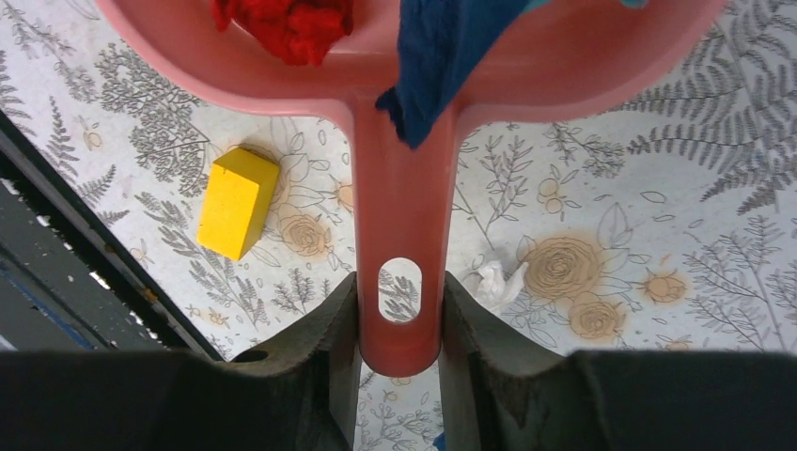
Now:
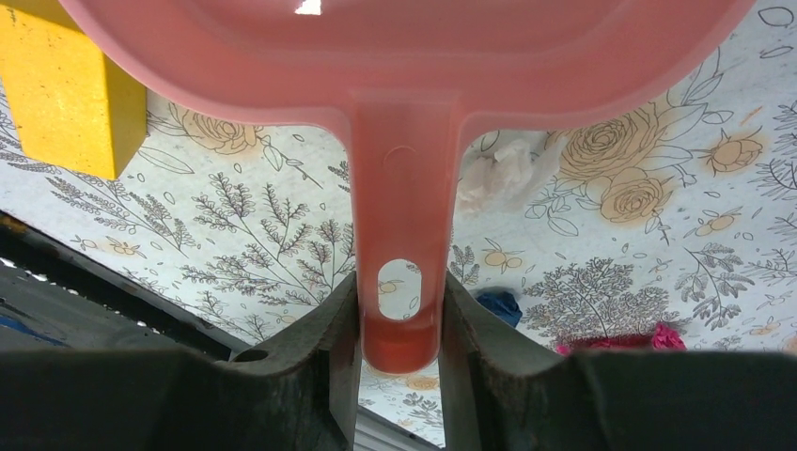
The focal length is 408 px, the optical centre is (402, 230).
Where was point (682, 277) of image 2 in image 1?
hidden
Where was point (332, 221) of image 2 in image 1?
hidden
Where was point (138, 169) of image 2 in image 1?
[246, 260]
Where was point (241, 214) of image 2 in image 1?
[303, 300]
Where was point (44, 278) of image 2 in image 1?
[155, 336]
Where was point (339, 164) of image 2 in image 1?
hidden
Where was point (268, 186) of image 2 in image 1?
[326, 281]
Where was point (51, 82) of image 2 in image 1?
[227, 203]
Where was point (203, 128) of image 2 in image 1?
[293, 237]
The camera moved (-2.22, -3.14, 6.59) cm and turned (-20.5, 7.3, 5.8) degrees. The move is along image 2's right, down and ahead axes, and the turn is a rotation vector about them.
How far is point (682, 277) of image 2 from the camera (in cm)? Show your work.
In image 1: hidden, so can't triangulate
Depth ≈ 22.5 cm
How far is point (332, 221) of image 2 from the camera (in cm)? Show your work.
In image 1: hidden, so can't triangulate
Depth ≈ 18.4 cm
